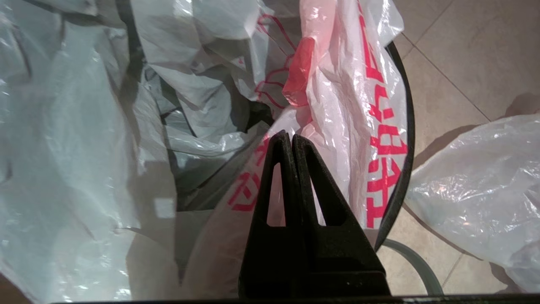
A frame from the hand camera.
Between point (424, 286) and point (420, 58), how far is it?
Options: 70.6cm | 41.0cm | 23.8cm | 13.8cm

41.0cm

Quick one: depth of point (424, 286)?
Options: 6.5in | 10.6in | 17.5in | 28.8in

17.5in

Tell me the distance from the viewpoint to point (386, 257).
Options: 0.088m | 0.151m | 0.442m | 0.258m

0.442m

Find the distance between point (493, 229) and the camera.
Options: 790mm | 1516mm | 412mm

412mm

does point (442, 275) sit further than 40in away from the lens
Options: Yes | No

No

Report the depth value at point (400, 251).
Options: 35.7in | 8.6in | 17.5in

17.5in

